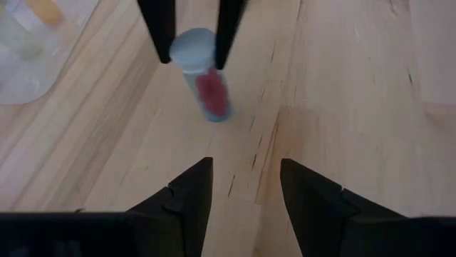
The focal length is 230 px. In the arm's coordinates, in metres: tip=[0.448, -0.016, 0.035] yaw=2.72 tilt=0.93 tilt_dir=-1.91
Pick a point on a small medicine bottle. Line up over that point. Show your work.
Small medicine bottle: pixel (211, 94)
Going straight down, the gripper lands at: (253, 196)
Error right in the image ≈ -0.022 m
Error up in the image ≈ 0.052 m
Image right, in the arm's axes = (cos(yaw), sin(yaw)) = (cos(2.72), sin(2.72)) = (-0.912, 0.409)
Image up, in the arm's axes = (-sin(yaw), cos(yaw)) = (-0.409, -0.912)
Move = error right × image right + error up × image up = -0.022 × (-0.912, 0.409) + 0.052 × (-0.409, -0.912) = (-0.001, -0.056) m
Target = tip + move = (0.448, -0.016) + (-0.001, -0.056) = (0.447, -0.072) m
Distance to move = √((-0.001)² + (-0.056)²) = 0.056 m
Already lined up (within 0.02 m)? 0.056 ≥ 0.02, so no
